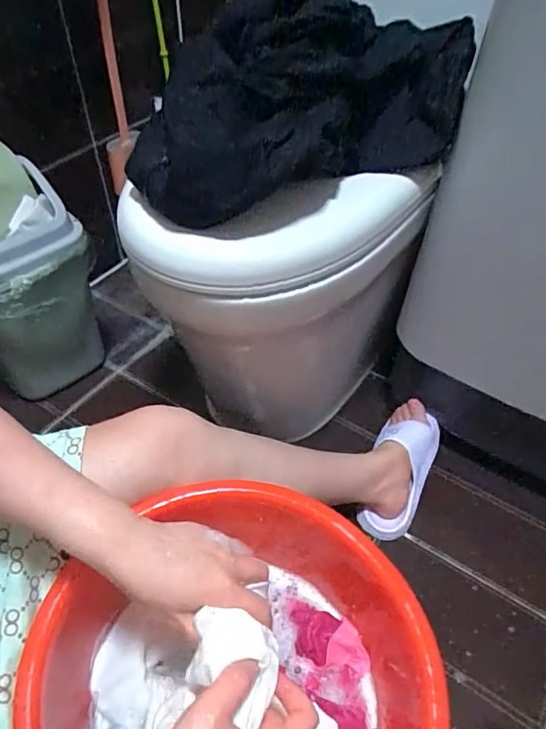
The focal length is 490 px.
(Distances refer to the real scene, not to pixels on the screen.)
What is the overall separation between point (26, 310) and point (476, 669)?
864mm

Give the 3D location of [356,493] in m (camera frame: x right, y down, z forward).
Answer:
(0.127, 0.203, 0.736)

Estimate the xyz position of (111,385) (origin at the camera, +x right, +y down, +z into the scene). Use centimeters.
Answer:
(-34.3, 5.2, 101.8)

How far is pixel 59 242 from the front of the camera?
2.634ft

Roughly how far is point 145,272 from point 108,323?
612mm

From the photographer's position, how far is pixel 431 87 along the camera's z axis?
0.636 m

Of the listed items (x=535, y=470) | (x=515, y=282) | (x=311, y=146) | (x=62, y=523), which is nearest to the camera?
(x=62, y=523)

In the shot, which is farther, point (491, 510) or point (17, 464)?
point (491, 510)

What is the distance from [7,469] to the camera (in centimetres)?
32.6

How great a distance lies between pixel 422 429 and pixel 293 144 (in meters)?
0.517

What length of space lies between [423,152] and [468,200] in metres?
0.122

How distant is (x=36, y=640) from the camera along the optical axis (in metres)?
0.381

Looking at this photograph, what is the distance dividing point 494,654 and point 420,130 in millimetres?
696

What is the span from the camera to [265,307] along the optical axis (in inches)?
22.53

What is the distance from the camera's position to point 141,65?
1166 mm

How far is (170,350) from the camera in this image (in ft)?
3.566

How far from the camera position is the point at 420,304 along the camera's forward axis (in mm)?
812

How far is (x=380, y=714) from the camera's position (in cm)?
46.5

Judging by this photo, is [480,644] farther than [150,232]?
Yes

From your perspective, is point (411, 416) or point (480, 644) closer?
point (480, 644)

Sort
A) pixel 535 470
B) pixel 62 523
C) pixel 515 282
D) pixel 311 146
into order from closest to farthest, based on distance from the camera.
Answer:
1. pixel 62 523
2. pixel 311 146
3. pixel 515 282
4. pixel 535 470

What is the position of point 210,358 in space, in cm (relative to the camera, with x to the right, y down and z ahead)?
(-8.7, -0.3, 66.6)

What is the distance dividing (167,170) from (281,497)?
358 mm
